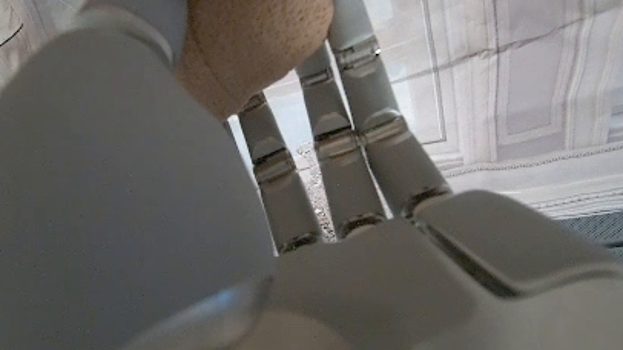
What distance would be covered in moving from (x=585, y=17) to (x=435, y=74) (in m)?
0.112

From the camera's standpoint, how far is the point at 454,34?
1.039ft

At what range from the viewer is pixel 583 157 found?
40.4cm

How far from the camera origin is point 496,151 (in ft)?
1.330

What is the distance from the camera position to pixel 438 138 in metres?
0.396

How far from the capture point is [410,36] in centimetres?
31.6

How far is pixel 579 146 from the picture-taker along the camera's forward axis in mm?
396

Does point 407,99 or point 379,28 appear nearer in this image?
point 379,28

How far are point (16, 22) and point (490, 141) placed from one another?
0.566m

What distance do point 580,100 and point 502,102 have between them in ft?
0.218

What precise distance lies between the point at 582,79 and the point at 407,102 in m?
0.146

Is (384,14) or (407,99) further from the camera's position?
(407,99)

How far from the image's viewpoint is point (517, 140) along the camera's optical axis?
1.293 ft

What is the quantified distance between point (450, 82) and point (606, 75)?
5.02 inches

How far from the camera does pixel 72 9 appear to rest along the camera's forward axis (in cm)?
32.3

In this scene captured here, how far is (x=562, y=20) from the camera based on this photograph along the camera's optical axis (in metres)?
0.309

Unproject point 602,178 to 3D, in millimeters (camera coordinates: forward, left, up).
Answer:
(420, -305, -2)

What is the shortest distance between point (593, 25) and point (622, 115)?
0.108 m

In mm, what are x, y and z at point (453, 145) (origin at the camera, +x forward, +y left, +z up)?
(401, -151, 31)

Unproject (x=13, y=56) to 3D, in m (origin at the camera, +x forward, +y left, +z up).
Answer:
(0.388, 0.391, 0.143)
